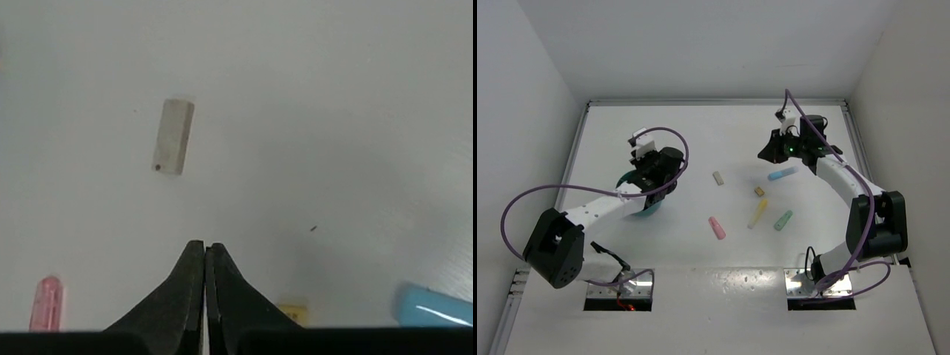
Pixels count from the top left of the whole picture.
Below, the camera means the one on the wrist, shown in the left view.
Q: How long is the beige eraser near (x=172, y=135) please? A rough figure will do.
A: About 2 in.
